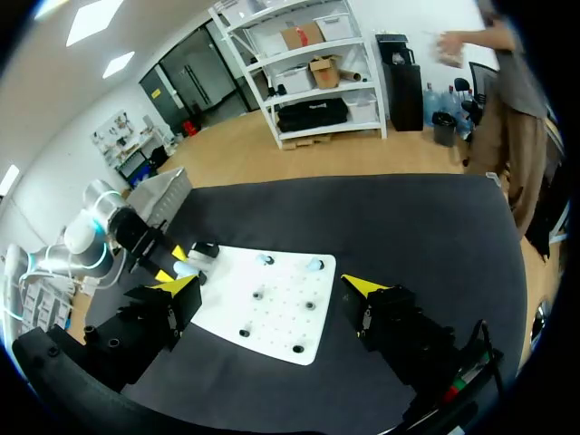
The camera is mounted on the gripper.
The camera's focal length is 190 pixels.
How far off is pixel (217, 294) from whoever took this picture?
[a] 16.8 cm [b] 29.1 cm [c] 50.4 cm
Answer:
[b] 29.1 cm
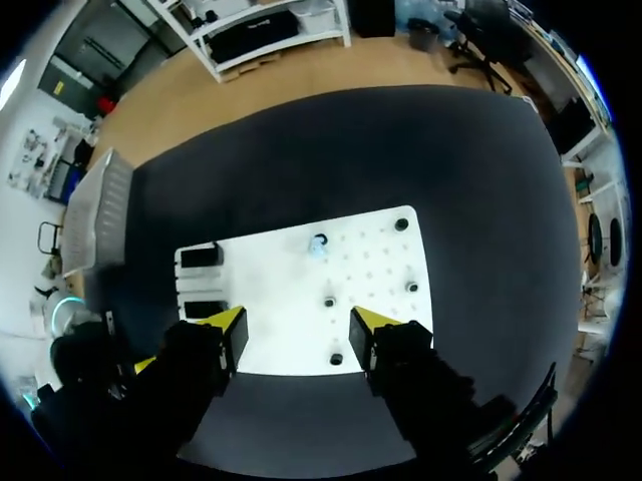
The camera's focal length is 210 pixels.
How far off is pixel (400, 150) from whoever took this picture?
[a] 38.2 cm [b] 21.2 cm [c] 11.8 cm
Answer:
[b] 21.2 cm
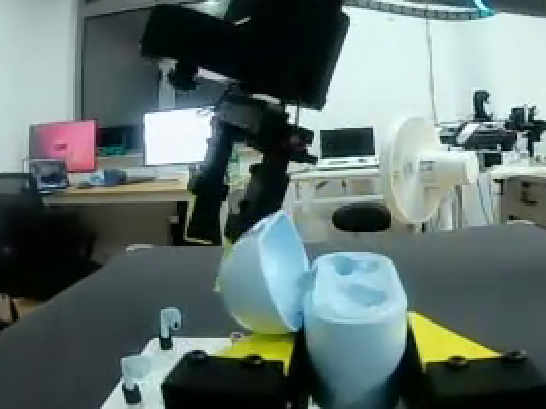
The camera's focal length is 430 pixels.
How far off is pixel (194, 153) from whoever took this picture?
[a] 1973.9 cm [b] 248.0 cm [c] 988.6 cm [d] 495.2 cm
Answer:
[b] 248.0 cm
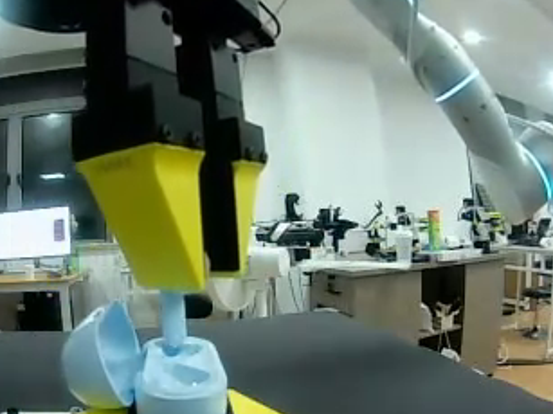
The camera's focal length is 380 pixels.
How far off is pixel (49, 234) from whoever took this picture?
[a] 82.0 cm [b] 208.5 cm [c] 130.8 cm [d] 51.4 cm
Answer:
[b] 208.5 cm
